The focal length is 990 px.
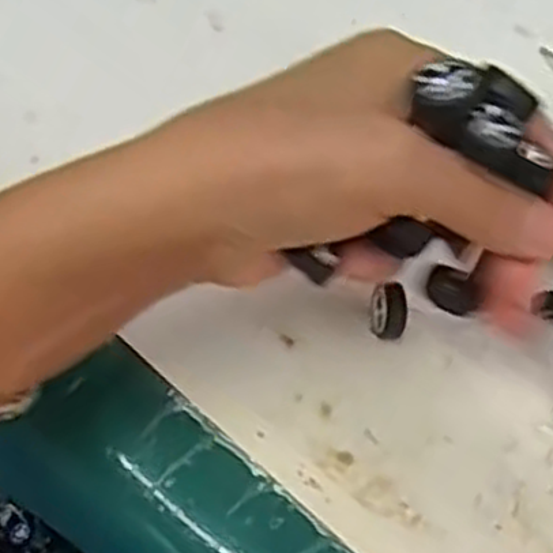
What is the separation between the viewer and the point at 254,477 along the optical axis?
12.98 inches

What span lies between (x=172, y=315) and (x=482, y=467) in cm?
11.7

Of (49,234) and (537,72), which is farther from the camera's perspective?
(537,72)

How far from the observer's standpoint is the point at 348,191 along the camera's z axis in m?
0.259

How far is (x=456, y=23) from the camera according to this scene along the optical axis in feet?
1.333

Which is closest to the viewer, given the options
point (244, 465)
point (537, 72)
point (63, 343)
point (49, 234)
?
point (49, 234)

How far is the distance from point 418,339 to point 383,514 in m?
0.062

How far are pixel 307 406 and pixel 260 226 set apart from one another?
97mm

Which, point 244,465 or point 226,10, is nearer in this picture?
point 244,465

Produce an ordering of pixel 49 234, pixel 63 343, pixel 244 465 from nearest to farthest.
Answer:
pixel 49 234, pixel 63 343, pixel 244 465

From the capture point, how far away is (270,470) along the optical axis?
0.330 m

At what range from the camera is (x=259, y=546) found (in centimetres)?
31.9

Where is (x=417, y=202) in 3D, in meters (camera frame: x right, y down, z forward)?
(0.038, -0.020, 0.266)

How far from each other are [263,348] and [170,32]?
14.4 cm

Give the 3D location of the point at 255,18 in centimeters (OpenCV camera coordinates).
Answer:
(-0.9, -10.8, 40.8)

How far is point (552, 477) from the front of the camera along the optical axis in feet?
1.070

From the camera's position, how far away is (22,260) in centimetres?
25.9

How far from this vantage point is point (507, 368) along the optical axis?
34.2 centimetres

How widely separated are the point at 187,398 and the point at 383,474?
7.0 centimetres

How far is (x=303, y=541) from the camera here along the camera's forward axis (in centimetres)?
32.0

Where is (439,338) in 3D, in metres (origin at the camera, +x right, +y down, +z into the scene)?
(0.057, 0.021, 0.349)
